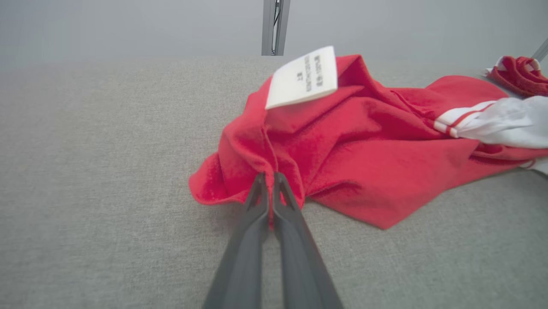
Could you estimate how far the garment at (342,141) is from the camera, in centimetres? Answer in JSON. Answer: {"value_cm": 15}
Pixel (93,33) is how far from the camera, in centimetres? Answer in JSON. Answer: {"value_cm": 50}
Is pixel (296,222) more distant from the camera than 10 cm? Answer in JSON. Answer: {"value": false}
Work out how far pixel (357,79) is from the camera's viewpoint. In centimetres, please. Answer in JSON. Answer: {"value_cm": 16}
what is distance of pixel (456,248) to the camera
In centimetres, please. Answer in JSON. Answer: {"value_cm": 14}
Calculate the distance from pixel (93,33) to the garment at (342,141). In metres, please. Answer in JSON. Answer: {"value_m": 0.68}
